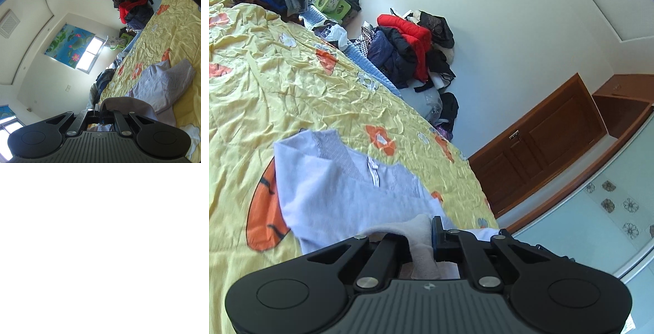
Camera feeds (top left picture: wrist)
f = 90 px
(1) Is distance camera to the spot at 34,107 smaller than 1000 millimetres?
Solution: nope
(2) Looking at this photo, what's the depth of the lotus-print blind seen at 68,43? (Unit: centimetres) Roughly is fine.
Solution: Around 245 centimetres.
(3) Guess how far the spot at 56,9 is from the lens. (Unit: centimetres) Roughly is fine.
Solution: The camera is 196 centimetres from the spot at 56,9.
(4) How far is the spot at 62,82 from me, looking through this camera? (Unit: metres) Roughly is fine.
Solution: Roughly 2.38 metres.
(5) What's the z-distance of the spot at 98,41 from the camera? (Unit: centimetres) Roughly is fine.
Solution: It's 258 centimetres away.
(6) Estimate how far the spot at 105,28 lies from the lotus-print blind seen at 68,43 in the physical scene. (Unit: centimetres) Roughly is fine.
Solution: 127 centimetres
